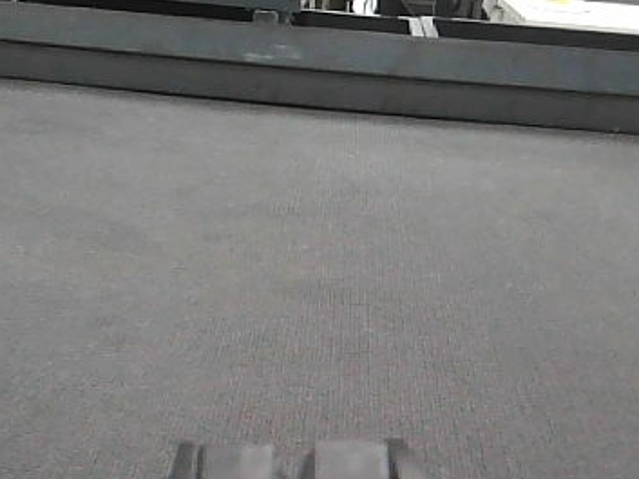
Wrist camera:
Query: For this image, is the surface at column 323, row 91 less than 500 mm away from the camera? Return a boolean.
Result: false
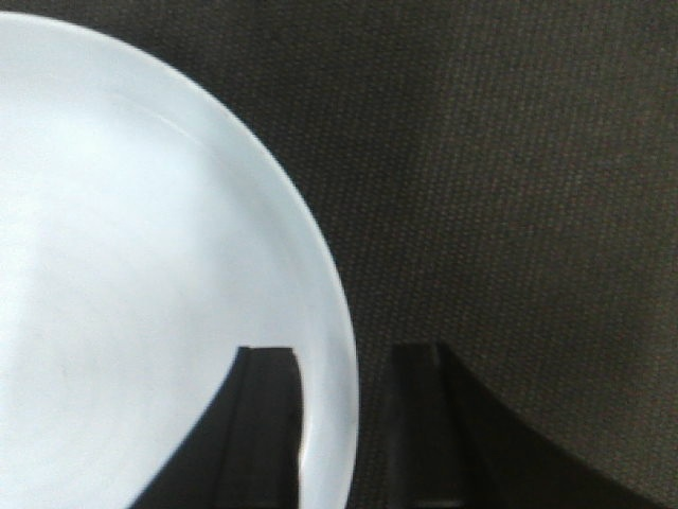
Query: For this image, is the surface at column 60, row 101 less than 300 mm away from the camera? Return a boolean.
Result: true
